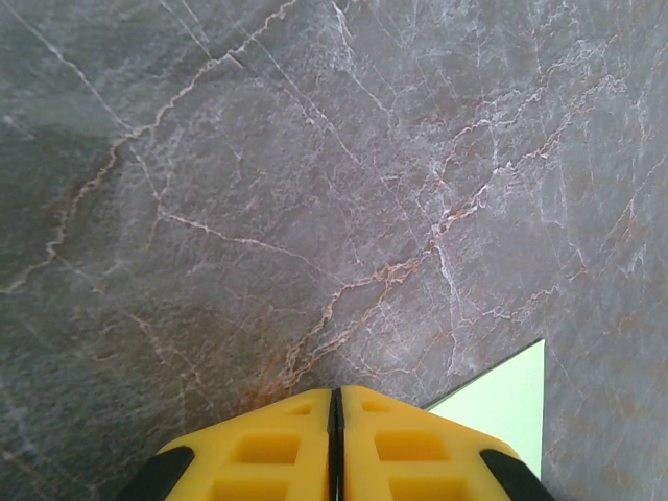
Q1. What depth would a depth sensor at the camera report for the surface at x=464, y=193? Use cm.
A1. 12

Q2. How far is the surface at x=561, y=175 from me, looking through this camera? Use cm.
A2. 15

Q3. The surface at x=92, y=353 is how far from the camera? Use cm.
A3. 6

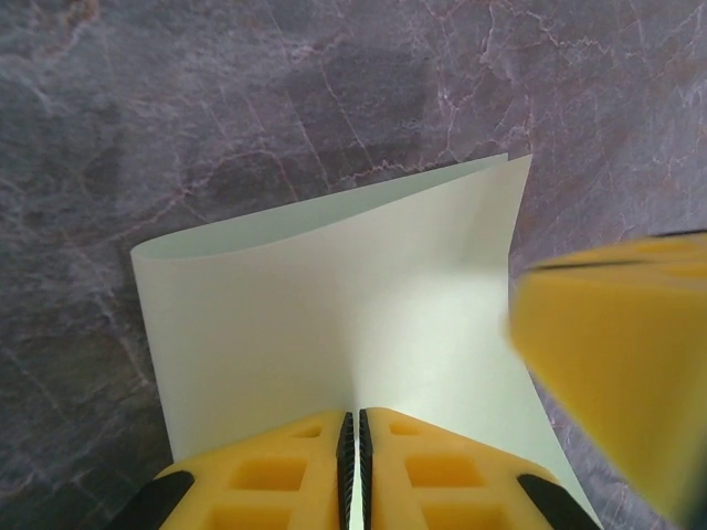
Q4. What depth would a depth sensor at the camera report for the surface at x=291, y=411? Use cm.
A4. 8

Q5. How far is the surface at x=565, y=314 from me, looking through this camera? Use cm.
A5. 8

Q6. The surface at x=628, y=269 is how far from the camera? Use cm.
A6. 8

